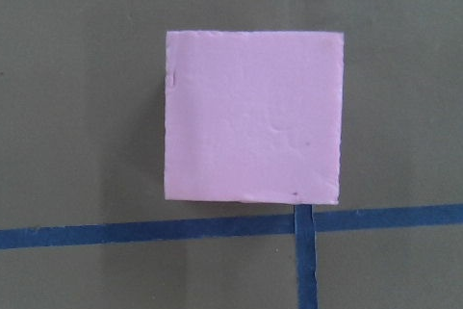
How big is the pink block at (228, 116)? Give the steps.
Actual size: about 6.1 cm
Opposite edges: (165, 116), (339, 118)
Size in the image = sqrt((339 - 165)^2 + (118 - 116)^2) = 174 px
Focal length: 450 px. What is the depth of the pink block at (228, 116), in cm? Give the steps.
Distance = focal length * actual size / size in the image = 450 * 6.1 / 174 = 15.8 cm
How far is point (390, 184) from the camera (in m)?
0.217
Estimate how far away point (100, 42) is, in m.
0.215
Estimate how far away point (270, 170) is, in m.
0.159
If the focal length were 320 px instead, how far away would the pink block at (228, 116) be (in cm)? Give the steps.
Distance = focal length * actual size / size in the image = 320 * 6.1 / 174 = 11.2 cm
